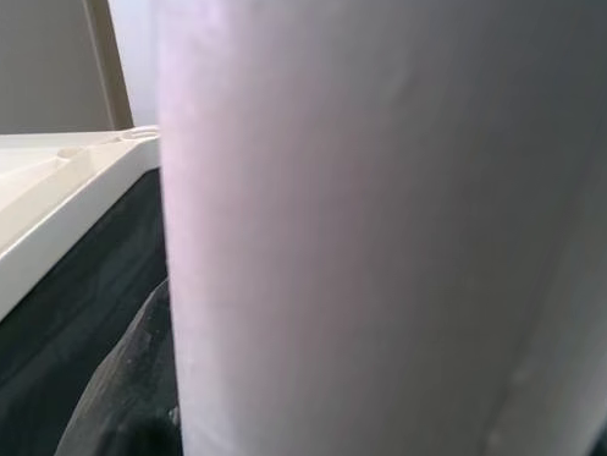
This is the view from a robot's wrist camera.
Prompt: Let me know the depth of the point at (359, 261).
a: 1.0 inches
b: 1.8 inches
Response: b

Prompt: ok so the point at (93, 230) and the point at (479, 407), which one is further away from the camera in this shot
a: the point at (93, 230)
b: the point at (479, 407)
Response: a

Prompt: How far back from the lens is the point at (570, 286)?
a: 7.3 inches
b: 2.0 inches
c: 4.7 inches
d: 3.1 inches
Response: b

Prompt: I need to know if the point at (385, 441) is closer than 3 inches to the camera.
a: Yes
b: No
Response: a

Prompt: Depth of the point at (551, 126) from the viewer?
a: 2.6 inches
b: 4.1 inches
c: 1.6 inches
Response: c

Prompt: Does the point at (144, 404) sit beyond the 5 inches mark from the camera?
a: No
b: Yes
Response: a

